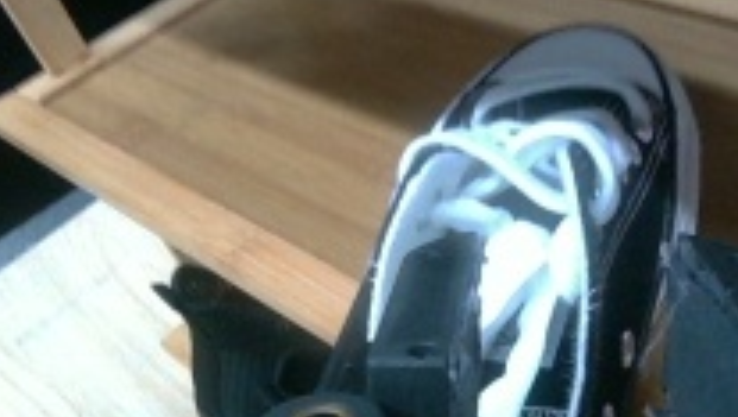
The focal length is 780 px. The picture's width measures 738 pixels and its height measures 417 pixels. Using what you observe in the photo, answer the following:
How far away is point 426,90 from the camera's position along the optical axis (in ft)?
1.072

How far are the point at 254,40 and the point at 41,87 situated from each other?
0.100 m

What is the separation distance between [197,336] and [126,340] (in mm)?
180

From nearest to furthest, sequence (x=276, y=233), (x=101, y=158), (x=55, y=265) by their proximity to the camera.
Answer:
1. (x=276, y=233)
2. (x=101, y=158)
3. (x=55, y=265)

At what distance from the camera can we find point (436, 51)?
346 millimetres

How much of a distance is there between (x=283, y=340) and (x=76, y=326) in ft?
0.839

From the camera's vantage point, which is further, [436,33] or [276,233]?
[436,33]

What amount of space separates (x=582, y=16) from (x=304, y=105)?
127 millimetres

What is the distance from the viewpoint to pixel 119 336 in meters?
0.537

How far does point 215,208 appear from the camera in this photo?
11.72 inches

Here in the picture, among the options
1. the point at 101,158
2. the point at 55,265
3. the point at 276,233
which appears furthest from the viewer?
the point at 55,265

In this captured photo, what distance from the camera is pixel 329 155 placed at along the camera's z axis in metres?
0.310

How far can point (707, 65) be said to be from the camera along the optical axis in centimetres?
29.1

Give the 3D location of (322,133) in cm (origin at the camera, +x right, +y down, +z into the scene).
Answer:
(-1.7, -3.0, 32.1)

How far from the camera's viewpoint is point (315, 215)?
0.285 meters

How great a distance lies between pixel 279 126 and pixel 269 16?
93mm

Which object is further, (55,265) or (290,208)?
(55,265)

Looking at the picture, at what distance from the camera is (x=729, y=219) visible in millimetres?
235

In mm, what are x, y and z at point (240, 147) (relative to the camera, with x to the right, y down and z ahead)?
(-50, -24, 327)

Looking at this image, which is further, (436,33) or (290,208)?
(436,33)

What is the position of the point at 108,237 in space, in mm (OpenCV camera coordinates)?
(-190, 23, 618)

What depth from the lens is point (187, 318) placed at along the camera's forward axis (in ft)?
1.185

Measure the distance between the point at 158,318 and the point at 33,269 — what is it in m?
0.130
